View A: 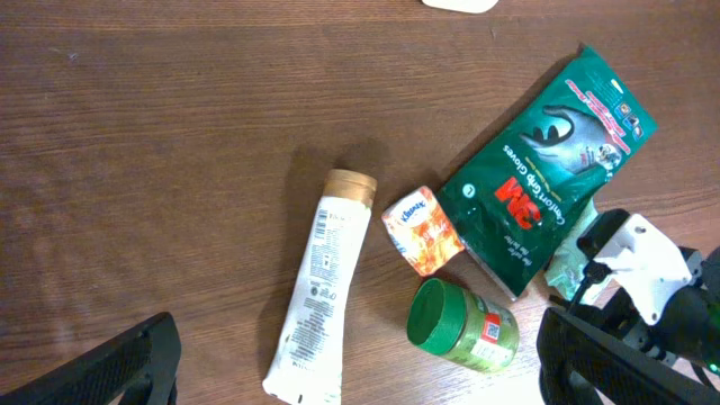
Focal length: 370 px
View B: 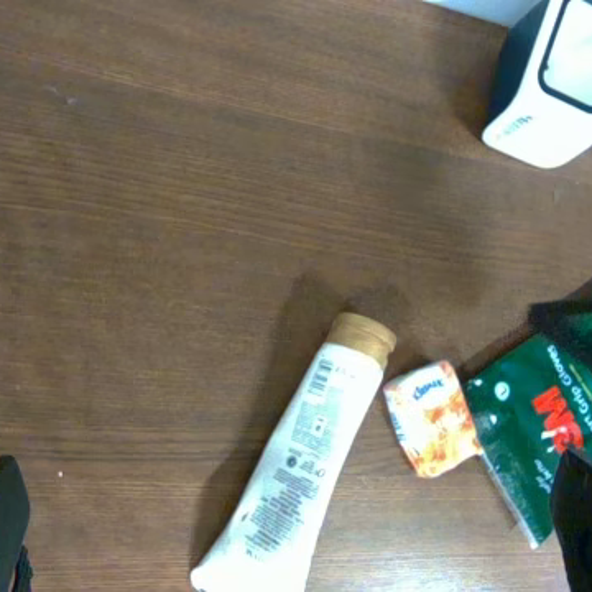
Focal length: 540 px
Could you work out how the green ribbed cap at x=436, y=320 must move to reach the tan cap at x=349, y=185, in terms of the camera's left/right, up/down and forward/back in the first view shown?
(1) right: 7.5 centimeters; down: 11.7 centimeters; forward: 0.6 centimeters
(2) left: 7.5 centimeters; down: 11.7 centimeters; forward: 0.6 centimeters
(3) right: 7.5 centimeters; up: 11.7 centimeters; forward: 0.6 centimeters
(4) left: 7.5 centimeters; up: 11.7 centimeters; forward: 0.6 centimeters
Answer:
4
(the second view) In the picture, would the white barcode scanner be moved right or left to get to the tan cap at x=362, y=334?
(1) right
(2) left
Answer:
2
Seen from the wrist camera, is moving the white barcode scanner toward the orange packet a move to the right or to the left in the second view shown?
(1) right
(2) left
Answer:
2
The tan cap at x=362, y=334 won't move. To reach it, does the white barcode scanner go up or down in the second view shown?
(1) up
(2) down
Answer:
2
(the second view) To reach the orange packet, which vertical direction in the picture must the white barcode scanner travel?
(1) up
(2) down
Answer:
2
